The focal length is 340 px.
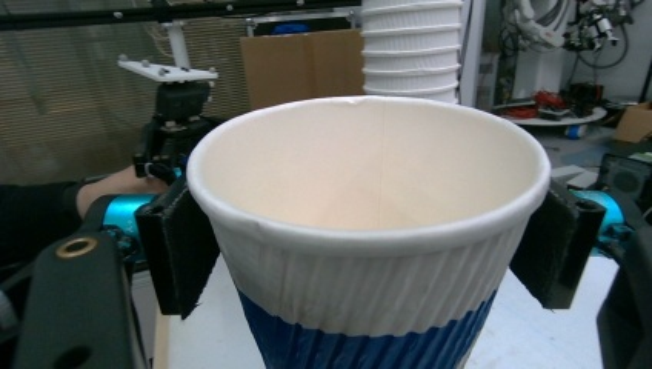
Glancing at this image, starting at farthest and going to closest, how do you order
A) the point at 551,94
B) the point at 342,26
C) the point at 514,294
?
the point at 551,94 > the point at 342,26 > the point at 514,294

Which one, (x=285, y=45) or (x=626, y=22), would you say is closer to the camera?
(x=285, y=45)

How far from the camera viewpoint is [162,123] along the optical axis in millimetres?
333

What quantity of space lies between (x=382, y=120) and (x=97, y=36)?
2074 millimetres

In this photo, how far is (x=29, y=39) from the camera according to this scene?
157.4 centimetres

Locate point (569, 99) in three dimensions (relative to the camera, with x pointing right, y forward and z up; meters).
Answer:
(1.983, 2.699, 0.691)

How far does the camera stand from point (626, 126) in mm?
2124

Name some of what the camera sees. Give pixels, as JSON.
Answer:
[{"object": "cup", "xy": [369, 231]}]

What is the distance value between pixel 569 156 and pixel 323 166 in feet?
8.864

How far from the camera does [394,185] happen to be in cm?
11.7

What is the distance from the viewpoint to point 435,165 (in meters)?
0.106

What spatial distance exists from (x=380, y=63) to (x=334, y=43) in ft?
5.785

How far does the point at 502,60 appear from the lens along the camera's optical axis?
292.3 cm

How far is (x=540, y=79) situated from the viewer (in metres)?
2.716

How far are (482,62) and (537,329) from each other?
9.784ft

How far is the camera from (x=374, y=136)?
0.111 meters

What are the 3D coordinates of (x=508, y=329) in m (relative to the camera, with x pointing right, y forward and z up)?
(0.159, 0.290, -0.128)
